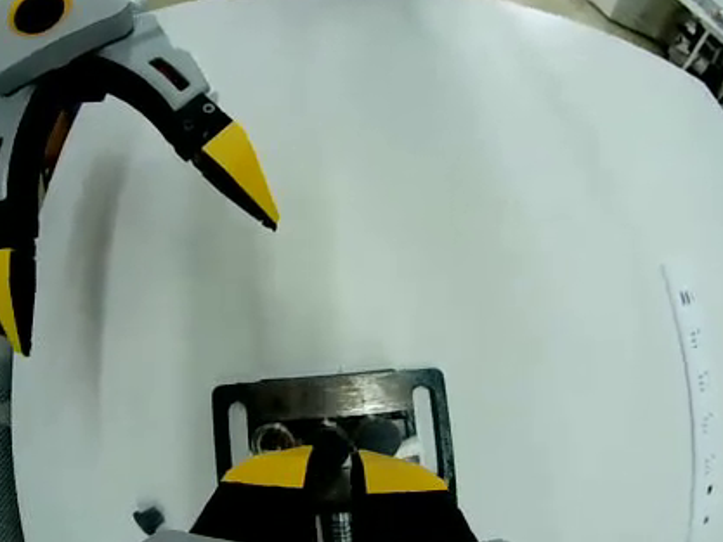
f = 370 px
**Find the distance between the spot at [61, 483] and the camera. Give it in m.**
The camera is 0.161 m from the spot at [61, 483].

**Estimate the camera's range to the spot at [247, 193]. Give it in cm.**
I'd say 15.1 cm.

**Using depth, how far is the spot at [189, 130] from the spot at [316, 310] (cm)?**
About 13.5 cm apart.

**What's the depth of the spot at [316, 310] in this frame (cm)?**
Its depth is about 23.0 cm.

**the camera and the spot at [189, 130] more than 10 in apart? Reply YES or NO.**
NO.

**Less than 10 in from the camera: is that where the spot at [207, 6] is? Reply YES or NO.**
NO.

